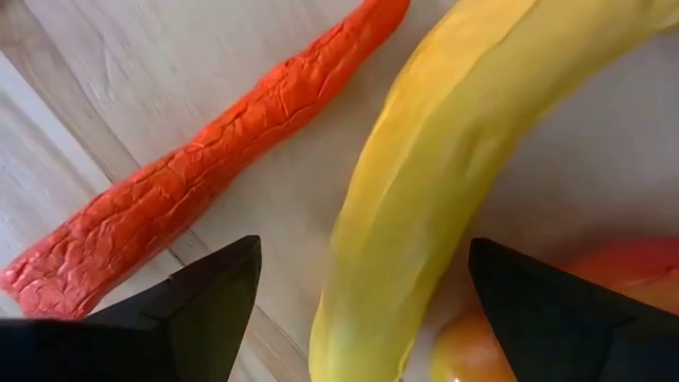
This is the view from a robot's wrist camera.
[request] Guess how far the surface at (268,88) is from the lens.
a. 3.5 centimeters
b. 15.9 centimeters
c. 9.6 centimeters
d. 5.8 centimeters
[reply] c
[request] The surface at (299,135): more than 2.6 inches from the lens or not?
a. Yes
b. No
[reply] a
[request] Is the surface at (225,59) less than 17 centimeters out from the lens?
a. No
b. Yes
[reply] b
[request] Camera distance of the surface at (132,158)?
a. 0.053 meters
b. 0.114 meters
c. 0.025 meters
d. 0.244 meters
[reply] b
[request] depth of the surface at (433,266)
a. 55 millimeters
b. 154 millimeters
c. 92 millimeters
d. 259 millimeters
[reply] c
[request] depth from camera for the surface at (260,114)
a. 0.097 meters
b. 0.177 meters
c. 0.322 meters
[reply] a
